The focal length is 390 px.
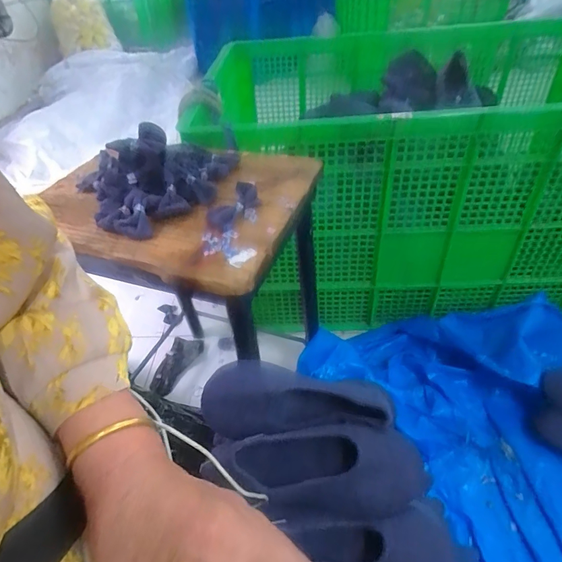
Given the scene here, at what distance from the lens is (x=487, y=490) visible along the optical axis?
71.7 cm

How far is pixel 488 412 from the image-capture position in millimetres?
827

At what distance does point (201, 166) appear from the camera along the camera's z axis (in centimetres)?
56.2

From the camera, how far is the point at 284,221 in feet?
1.56

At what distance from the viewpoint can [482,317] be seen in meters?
0.90

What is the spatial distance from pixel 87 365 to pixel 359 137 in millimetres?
567

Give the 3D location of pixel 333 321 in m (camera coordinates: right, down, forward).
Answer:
(0.137, 0.104, 1.026)

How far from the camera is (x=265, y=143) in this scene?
0.70m

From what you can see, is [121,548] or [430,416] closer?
[121,548]

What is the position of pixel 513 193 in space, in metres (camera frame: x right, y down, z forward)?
(0.436, -0.165, 0.744)

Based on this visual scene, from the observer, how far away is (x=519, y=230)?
0.79 metres

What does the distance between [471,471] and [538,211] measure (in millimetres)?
512

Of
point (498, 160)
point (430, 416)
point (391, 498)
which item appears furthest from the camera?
point (430, 416)

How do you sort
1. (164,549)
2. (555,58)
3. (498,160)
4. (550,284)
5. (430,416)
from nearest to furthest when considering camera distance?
(164,549) → (498,160) → (430,416) → (550,284) → (555,58)

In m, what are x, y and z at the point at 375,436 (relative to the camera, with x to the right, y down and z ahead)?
(0.113, 0.187, 0.476)

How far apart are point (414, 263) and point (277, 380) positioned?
50.3 centimetres

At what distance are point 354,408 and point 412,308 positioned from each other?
53.7 cm

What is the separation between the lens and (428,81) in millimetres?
981

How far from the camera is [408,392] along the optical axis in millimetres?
850

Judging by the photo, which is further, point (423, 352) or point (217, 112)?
point (423, 352)

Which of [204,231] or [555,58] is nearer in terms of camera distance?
[204,231]

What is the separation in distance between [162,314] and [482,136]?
0.86 metres

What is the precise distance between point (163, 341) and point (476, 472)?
75.0 cm
